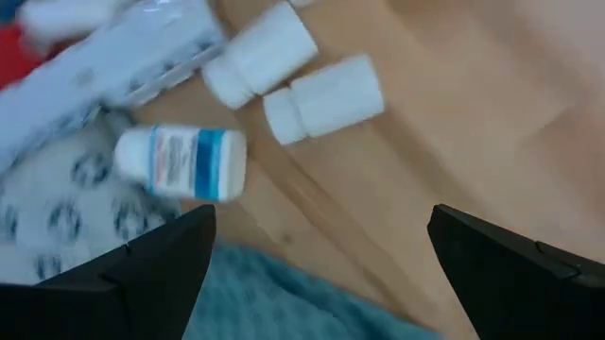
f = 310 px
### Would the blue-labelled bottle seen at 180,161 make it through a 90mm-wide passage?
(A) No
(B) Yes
(B) Yes

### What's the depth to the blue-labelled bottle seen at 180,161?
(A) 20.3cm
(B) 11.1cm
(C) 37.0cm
(A) 20.3cm

